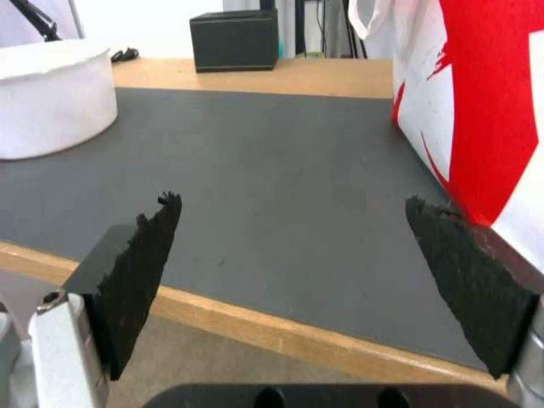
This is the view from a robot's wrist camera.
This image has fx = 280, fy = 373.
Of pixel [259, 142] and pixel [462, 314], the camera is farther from pixel [259, 142].
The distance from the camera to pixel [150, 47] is 87.9 centimeters.
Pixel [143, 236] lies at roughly 10.1 centimeters from the camera.
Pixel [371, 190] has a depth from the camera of 31.2 centimeters.
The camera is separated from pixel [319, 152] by 38.3 centimeters.
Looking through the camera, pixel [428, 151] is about 29.4 centimeters away.
